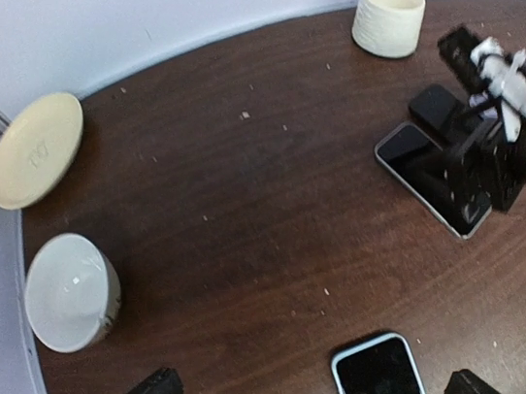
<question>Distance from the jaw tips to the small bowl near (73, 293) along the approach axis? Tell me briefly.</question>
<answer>About 0.165 metres along the axis.</answer>
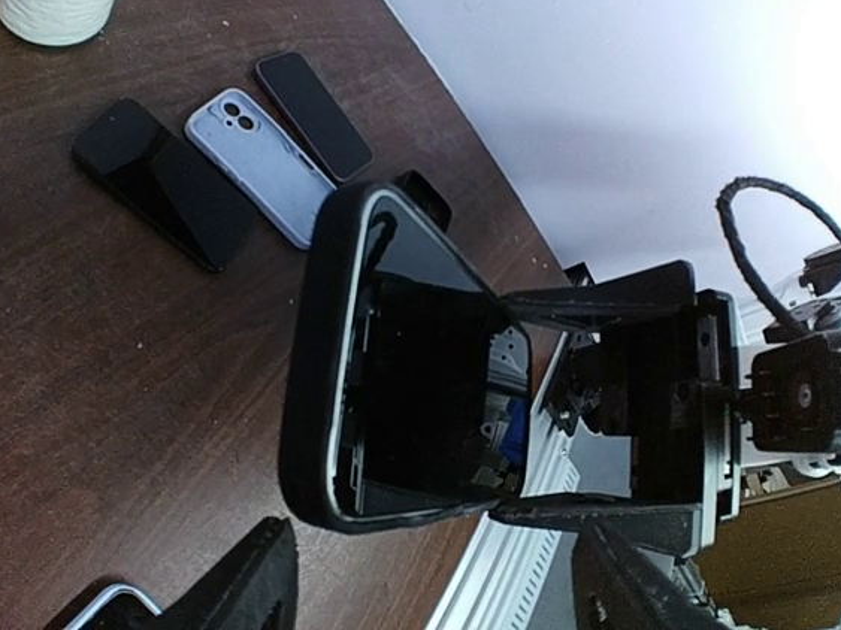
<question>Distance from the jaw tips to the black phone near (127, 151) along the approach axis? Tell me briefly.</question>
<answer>About 0.255 metres along the axis.</answer>
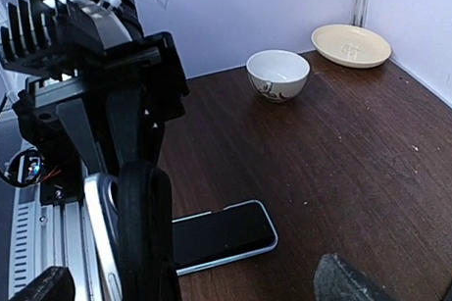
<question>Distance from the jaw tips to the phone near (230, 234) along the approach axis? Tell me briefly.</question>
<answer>About 0.228 metres along the axis.</answer>
